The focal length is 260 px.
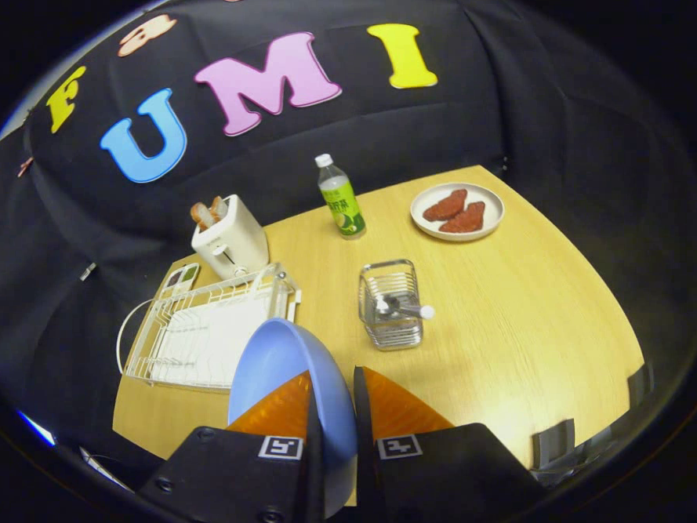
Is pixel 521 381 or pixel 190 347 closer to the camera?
pixel 521 381

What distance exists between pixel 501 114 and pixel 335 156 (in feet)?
2.078

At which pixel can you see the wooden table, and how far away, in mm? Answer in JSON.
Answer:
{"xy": [524, 320], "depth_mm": 291}

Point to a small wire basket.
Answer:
[390, 304]

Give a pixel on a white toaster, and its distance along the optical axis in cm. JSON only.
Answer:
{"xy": [230, 239], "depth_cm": 48.8}

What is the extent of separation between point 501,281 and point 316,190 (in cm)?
59.0

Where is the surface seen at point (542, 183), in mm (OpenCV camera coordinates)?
(680, -315, 666)

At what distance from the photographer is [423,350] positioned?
320 millimetres

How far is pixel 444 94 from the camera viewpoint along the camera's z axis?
581 millimetres

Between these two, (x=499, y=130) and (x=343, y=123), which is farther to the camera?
(x=499, y=130)

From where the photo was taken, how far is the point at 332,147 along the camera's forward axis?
661 mm

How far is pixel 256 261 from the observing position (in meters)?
0.547

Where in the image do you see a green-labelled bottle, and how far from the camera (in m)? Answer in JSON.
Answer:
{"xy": [339, 197], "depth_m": 0.480}

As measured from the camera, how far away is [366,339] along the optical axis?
36.4cm

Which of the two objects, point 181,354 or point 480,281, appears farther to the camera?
point 181,354

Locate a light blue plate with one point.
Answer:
[280, 361]

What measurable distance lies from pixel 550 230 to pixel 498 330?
27.7 centimetres

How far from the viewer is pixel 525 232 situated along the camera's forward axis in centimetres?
40.9

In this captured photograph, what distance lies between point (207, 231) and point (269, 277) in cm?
17.5

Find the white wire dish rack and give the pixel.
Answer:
(203, 331)

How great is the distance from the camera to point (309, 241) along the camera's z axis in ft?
2.018

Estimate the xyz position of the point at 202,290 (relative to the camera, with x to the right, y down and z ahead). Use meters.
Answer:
(-0.334, 0.075, 0.519)

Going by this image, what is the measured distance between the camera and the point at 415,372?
296mm
